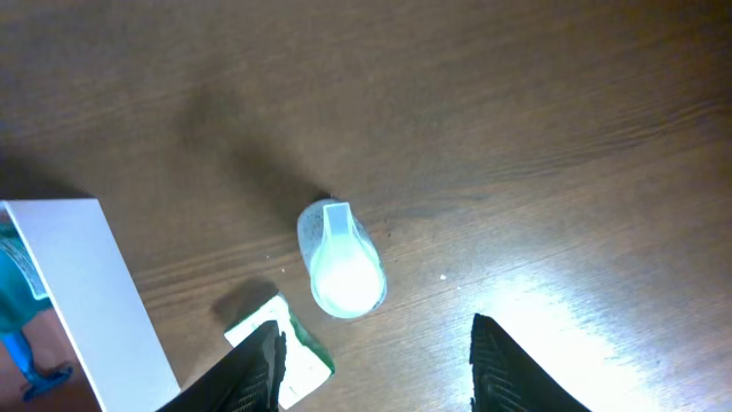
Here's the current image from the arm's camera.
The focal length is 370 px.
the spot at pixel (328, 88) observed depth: 0.339 metres
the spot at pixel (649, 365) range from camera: 0.377 metres
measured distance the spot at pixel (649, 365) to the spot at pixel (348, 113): 0.397 metres
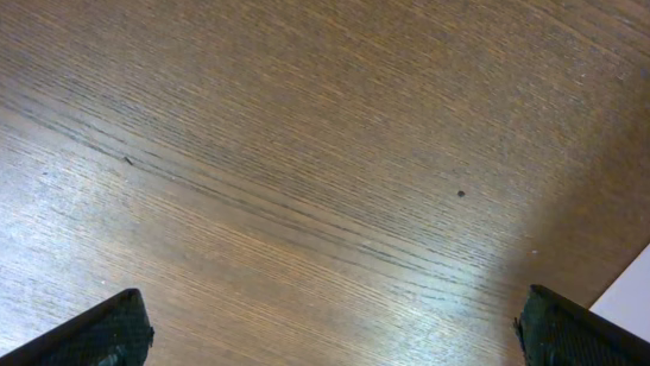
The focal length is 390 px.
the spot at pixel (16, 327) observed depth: 0.288 metres
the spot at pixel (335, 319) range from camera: 0.257 metres
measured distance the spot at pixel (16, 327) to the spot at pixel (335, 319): 0.234 metres
